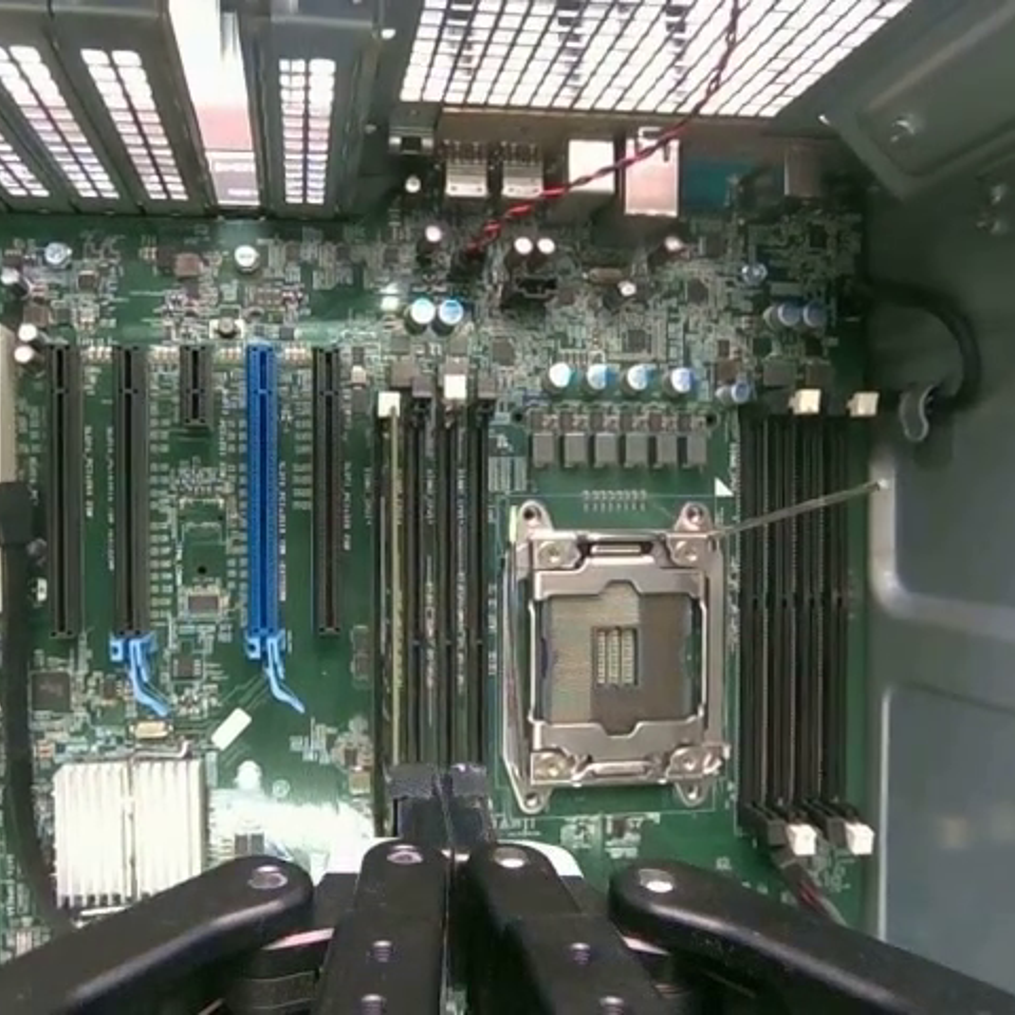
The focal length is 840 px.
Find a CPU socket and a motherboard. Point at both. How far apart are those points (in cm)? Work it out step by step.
CPU socket: pixel (614, 614), depth ≈ 27.5 cm
Motherboard: pixel (383, 485), depth ≈ 26.8 cm
Offset in the image plane ≈ 8.7 cm
Depth offset = 27.5 − 26.8 = 0.7 cm
Straight-line distance = √(offset in the image plane² + depth offset²) = √(8.7² + 0.7²) = 8.7 cm
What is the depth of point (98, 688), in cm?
26.2
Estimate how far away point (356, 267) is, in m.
0.27
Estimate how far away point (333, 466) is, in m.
0.26
